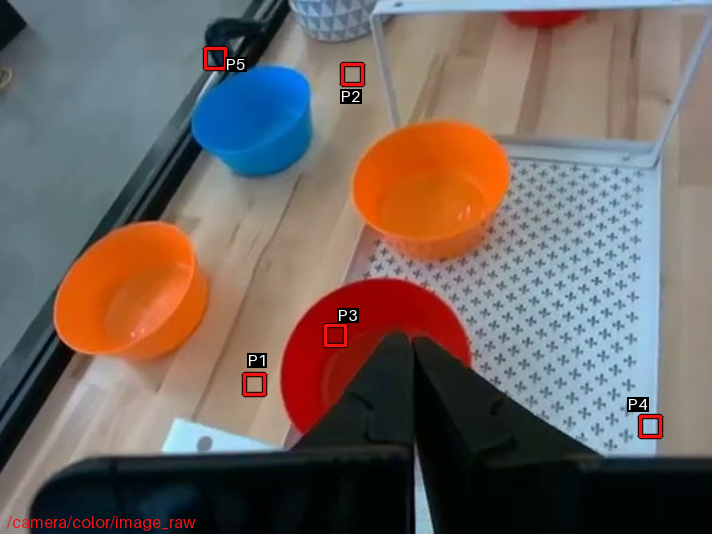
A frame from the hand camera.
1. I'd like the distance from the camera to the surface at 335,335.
34.2 cm
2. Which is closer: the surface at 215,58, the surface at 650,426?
The surface at 650,426
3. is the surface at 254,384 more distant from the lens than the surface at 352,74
No
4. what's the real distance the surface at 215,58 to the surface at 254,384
43.0 cm
